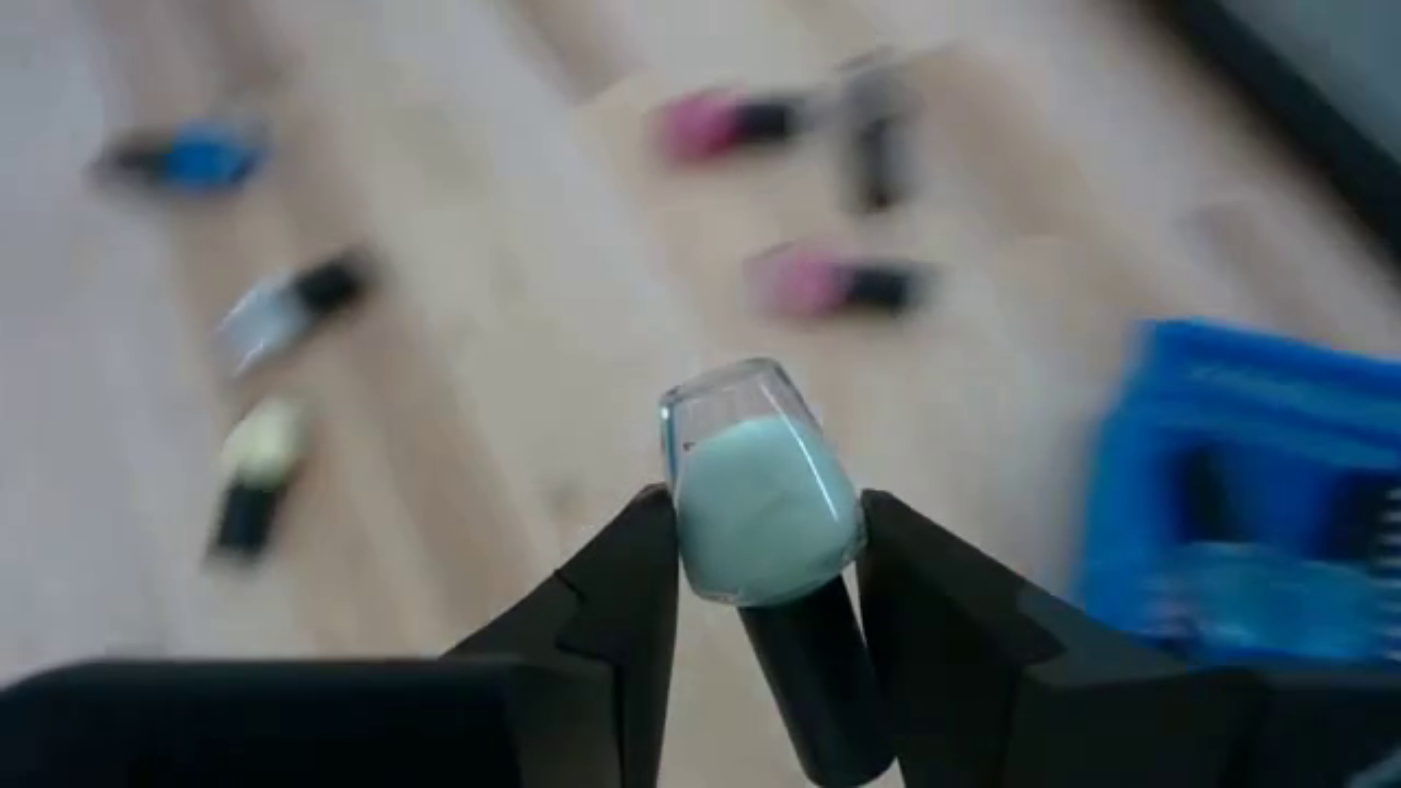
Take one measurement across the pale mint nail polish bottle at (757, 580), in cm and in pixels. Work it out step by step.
Physical size ≈ 2.0 cm
Edges: (697, 591), (846, 565)
Apparent size = √((846 − 697)² + (591 − 565)²) = 151 px
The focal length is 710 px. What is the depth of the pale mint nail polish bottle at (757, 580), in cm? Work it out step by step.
Depth = focal length × physical size ÷ apparent size = 710 × 2.0 ÷ 151 = 9.4 cm
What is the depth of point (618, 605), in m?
0.068
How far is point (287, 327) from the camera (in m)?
0.278
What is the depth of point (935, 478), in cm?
25.1
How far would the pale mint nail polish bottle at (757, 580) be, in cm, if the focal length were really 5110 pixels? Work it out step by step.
Depth = focal length × physical size ÷ apparent size = 5110 × 2.0 ÷ 151 = 67.7 cm
